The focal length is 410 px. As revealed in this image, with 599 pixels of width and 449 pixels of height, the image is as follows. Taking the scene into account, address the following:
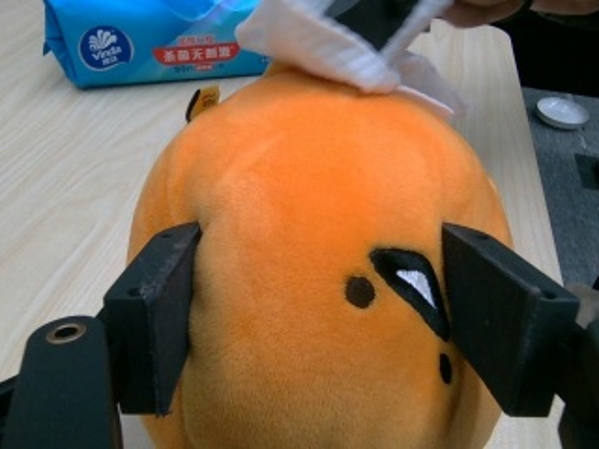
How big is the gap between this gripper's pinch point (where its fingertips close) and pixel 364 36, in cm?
6.3

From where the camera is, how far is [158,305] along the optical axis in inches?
2.58

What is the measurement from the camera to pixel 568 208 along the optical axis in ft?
3.882

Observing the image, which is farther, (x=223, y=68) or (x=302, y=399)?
(x=223, y=68)

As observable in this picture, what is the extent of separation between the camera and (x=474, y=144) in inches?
10.52

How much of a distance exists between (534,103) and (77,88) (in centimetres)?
166.3

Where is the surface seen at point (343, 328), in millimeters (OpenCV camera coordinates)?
(8, 20, 77)

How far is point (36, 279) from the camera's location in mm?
182

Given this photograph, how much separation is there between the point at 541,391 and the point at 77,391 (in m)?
0.073

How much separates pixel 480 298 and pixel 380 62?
73 mm

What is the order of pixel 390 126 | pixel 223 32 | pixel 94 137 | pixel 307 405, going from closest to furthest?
1. pixel 307 405
2. pixel 390 126
3. pixel 94 137
4. pixel 223 32

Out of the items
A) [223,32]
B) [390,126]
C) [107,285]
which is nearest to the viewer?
[390,126]

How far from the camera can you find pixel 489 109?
297 mm

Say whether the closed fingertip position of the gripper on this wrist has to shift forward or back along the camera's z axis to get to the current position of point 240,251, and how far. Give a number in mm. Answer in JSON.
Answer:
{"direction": "back", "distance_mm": 33}

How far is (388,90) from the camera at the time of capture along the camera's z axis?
12.1 cm

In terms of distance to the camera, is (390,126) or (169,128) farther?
(169,128)

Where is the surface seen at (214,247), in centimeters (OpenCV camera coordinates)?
(-1.8, 0.5, 8.3)

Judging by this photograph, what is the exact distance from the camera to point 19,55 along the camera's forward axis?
330mm

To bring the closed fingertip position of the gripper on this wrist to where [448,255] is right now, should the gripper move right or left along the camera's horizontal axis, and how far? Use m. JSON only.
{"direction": "right", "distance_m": 0.027}

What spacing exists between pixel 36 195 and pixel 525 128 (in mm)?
311

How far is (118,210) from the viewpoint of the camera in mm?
214

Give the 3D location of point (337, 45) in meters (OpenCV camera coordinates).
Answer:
(0.010, -0.049, 0.112)

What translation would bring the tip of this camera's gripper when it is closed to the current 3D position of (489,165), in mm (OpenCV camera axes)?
(111, -44, 139)

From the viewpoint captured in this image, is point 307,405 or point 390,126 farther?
point 390,126

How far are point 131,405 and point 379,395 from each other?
0.043 m

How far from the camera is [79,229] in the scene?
0.204 meters

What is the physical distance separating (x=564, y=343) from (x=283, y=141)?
64mm
